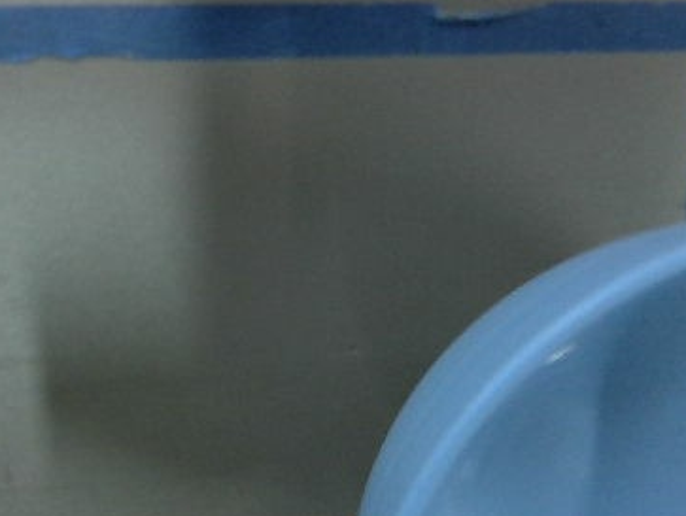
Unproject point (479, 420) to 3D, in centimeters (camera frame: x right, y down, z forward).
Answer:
(2.2, 2.6, 14.2)

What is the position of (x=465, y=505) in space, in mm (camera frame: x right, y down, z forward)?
(26, 52, 186)

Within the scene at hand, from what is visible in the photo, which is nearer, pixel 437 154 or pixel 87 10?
pixel 87 10

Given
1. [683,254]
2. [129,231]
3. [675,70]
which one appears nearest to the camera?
[683,254]

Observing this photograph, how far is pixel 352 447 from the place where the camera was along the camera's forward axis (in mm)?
193

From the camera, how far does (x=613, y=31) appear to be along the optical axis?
18.8 centimetres

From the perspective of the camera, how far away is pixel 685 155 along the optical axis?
198 millimetres

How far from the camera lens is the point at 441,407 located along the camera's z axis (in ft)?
0.491

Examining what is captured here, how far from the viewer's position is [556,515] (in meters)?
0.191

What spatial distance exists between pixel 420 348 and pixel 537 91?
0.059m

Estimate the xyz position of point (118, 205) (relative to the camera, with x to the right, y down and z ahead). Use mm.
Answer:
(-45, -11, 171)

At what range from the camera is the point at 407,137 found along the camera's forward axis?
18.2 centimetres

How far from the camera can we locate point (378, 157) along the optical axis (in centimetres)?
18.2

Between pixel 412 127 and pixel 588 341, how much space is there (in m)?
0.056

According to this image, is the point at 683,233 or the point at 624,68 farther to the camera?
the point at 624,68

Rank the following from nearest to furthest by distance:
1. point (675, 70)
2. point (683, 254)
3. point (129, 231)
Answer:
1. point (683, 254)
2. point (129, 231)
3. point (675, 70)

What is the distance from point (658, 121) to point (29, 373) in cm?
14.2

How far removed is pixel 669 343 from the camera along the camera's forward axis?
0.600ft

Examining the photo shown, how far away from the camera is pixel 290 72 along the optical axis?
0.174 m

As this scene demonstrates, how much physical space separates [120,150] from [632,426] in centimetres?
12.0

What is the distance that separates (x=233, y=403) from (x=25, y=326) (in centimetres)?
4.6

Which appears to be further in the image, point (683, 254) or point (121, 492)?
point (121, 492)
